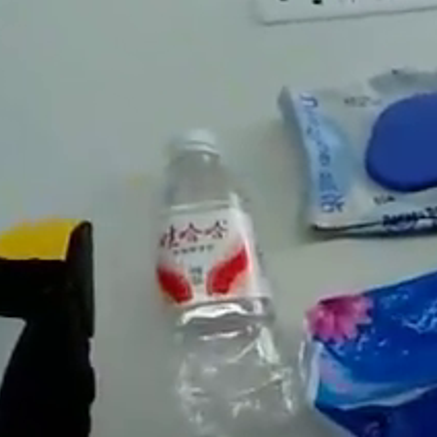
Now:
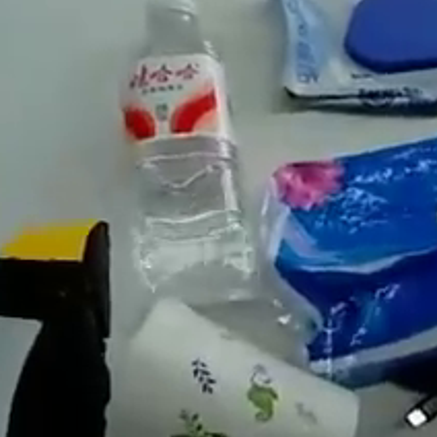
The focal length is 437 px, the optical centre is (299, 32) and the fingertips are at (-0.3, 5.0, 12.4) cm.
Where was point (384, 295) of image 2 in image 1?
[414, 417]
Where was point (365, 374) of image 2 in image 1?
out of view
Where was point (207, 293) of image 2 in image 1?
[251, 423]
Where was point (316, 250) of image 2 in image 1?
[351, 386]
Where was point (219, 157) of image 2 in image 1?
[255, 316]
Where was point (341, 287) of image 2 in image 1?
[375, 415]
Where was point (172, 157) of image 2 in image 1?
[209, 316]
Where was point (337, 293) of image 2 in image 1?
[371, 417]
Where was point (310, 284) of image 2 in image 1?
[347, 415]
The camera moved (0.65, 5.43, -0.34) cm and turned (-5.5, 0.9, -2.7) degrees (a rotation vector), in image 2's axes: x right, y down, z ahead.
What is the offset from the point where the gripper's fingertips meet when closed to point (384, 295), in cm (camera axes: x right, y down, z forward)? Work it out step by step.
Match in image 1: (414, 417)
Lens distortion: too large to triangulate
Estimated depth ≈ 15.6 cm
Right of the camera ≈ 3.6 cm
Down from the camera ≈ 11.0 cm
Offset = (right, down, depth) - fingertips = (3.6, 11.0, 15.6) - (-0.3, 5.0, 12.4) = (3.9, 6.0, 3.2) cm
Would the fingertips close on that exact spot? no
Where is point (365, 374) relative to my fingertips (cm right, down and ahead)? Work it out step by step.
Match in image 1: out of view, so can't triangulate
Estimated depth ≈ 14.0 cm
Right of the camera ≈ 2.8 cm
Down from the camera ≈ 14.3 cm
Offset = (right, down, depth) - fingertips = (2.8, 14.3, 14.0) - (-0.3, 5.0, 12.4) = (3.1, 9.3, 1.6) cm
Would the fingertips close on that exact spot? no
